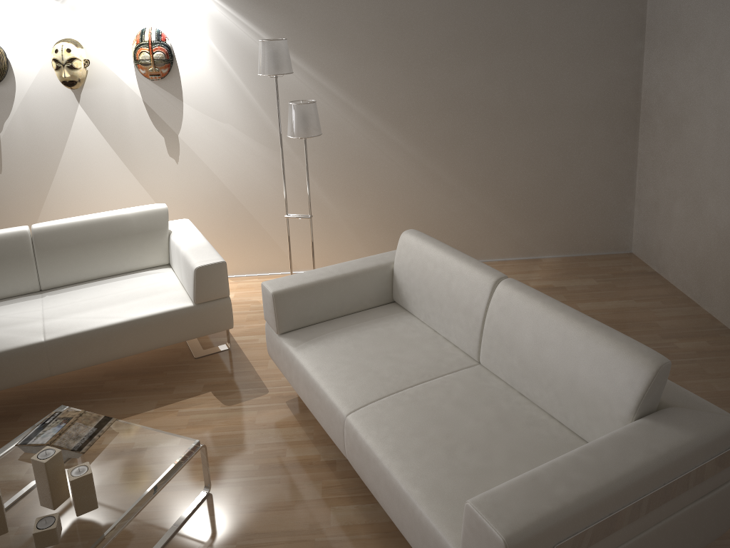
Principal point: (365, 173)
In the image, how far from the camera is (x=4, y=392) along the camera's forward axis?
3.18m

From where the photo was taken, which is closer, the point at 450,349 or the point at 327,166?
the point at 450,349

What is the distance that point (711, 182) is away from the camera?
11.7 ft

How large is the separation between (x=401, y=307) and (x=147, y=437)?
1.25m

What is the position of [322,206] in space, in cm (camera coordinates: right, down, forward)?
(-30, 23, 439)

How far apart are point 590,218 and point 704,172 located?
1.02m

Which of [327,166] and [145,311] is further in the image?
[327,166]

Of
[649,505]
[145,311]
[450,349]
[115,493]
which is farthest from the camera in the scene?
[145,311]

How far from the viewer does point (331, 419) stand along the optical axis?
92.7 inches

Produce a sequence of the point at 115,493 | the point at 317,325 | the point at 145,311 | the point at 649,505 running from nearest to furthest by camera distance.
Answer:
the point at 649,505 < the point at 115,493 < the point at 317,325 < the point at 145,311

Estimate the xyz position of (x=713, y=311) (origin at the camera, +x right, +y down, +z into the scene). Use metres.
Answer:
(2.01, 0.79, 3.60)

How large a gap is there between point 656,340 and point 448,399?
1680mm

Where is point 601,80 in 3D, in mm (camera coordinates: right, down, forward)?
(1618, -636, 4273)

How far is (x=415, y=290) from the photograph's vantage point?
9.51 ft

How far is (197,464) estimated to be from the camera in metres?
2.59

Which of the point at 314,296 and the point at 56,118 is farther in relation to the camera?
the point at 56,118

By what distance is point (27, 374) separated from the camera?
288 cm

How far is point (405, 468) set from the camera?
6.43 ft

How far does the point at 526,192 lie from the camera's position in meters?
4.44

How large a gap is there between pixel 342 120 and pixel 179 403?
2060 mm

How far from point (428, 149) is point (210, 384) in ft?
6.87

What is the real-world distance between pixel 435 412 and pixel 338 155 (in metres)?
2.36

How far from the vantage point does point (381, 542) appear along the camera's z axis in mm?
2161
